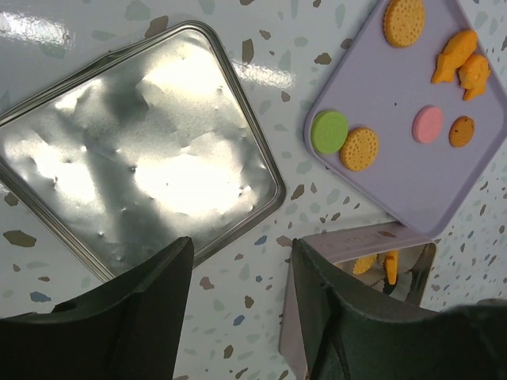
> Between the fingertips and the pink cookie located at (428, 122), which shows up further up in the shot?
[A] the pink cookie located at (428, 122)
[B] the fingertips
A
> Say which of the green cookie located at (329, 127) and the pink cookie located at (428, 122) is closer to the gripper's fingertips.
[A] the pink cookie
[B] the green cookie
B
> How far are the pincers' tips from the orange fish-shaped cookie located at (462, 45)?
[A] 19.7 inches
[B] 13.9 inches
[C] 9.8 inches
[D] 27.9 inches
B
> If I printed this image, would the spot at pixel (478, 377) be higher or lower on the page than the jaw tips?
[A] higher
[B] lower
B
